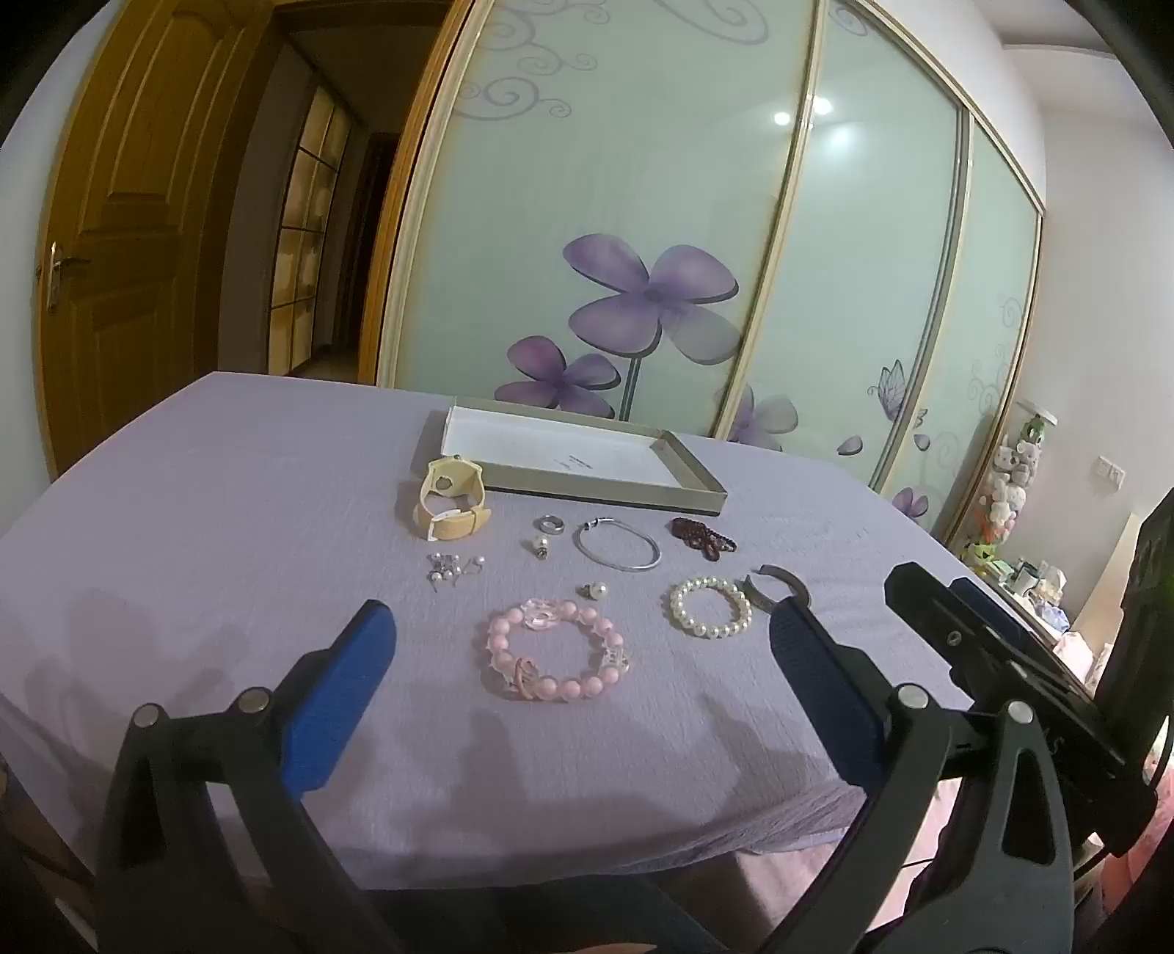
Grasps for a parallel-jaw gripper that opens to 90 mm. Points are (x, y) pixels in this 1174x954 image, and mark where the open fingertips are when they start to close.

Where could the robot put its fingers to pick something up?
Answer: [[407, 501], [500, 511]]

